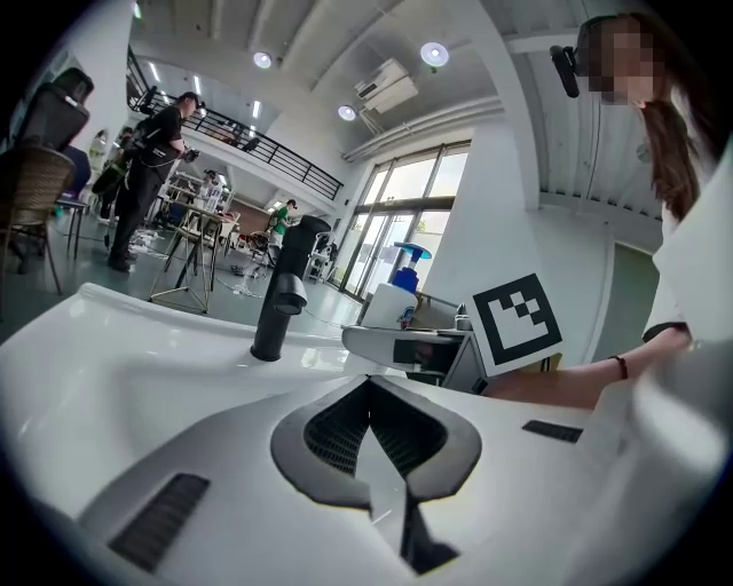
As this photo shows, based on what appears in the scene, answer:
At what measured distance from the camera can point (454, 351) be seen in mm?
125

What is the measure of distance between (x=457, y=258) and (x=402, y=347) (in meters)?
2.614

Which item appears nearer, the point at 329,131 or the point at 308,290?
the point at 308,290

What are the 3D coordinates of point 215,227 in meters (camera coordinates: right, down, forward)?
(-1.227, -0.507, 1.082)

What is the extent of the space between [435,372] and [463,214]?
116.52 inches

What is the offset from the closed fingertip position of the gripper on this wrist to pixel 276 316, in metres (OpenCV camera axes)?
(-0.125, -0.020, 0.094)

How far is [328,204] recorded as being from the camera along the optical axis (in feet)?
17.834

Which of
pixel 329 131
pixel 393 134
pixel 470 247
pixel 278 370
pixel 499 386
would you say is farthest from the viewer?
pixel 329 131

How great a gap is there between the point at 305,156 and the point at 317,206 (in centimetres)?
174.8

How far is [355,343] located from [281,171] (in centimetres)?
598.0

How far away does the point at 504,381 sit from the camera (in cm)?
10.1

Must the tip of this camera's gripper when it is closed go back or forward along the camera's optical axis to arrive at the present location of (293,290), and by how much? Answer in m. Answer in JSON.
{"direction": "forward", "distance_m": 0.028}

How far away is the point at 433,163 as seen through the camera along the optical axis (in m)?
3.430

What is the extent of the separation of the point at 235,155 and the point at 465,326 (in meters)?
6.209

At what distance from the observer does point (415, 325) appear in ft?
7.696

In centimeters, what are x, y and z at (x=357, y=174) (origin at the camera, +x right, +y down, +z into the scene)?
(-35.3, -386.5, 515.8)

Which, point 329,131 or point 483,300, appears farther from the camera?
point 329,131

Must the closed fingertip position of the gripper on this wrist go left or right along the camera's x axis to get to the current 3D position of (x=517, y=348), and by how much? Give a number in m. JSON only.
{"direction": "right", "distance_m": 0.090}

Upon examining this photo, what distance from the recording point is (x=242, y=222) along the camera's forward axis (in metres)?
5.866

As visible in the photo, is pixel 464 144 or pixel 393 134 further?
pixel 393 134

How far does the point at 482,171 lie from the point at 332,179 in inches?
192.19

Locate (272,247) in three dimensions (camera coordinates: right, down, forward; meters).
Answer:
(-1.468, -0.646, 2.405)

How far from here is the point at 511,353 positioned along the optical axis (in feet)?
0.300

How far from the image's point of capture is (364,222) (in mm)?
4629

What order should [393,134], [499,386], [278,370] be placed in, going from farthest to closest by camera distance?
[393,134]
[278,370]
[499,386]

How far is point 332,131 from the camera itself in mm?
4584

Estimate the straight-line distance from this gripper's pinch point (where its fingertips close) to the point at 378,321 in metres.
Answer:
0.071
